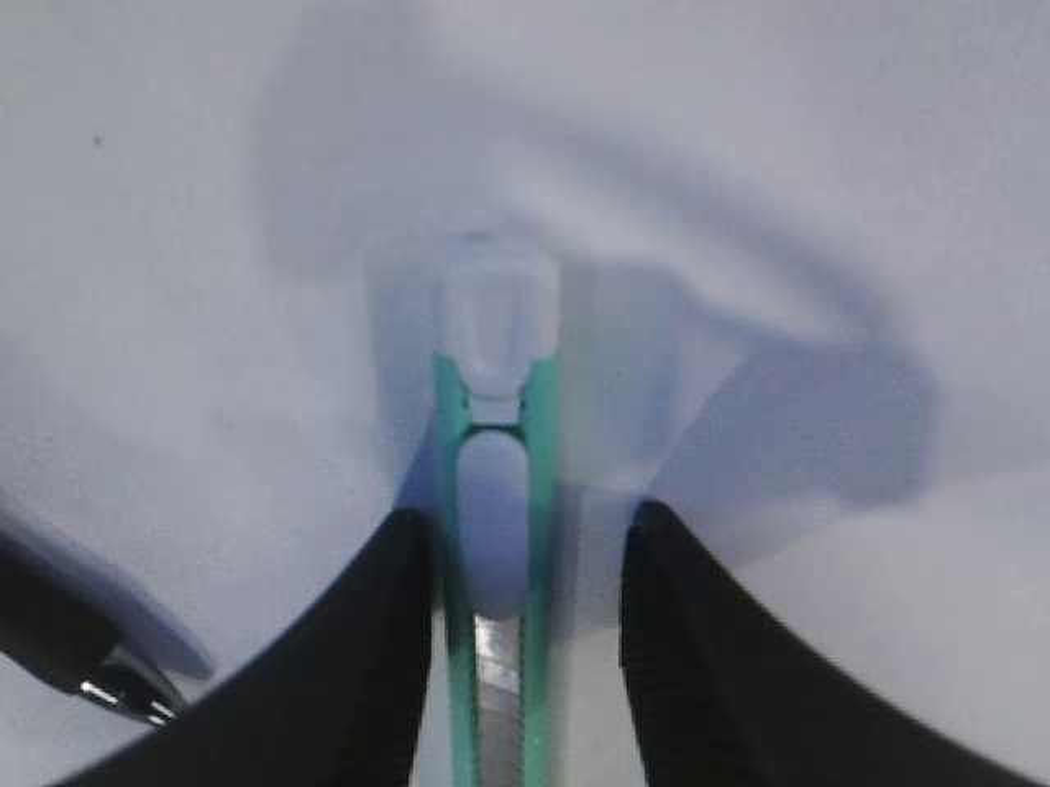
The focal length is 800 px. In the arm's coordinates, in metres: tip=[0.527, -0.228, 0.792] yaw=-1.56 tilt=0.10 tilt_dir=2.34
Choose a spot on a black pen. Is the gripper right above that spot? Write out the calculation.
Black pen: at (63, 640)
Where the gripper would land: (520, 531)
Offset right in the picture ≈ -0.066 m
Offset up in the picture ≈ -0.014 m
Picture right, in the arm's axes = (cos(yaw), sin(yaw)) = (cos(-1.56), sin(-1.56)) = (0.011, -1.000)
Picture up, in the arm's axes = (-sin(yaw), cos(yaw)) = (1.000, 0.011)
Move = offset right * picture right + offset up * picture up = -0.066 * (0.011, -1.000) + (-0.014) * (1.000, 0.011) = (-0.015, 0.066) m
Target = tip + move = (0.527, -0.228) + (-0.015, 0.066) = (0.512, -0.162) m
Distance to move = sqrt((-0.015)^2 + 0.066^2) = 0.068 m
Lined up (within 0.02 m)? 0.068 >= 0.02, so no
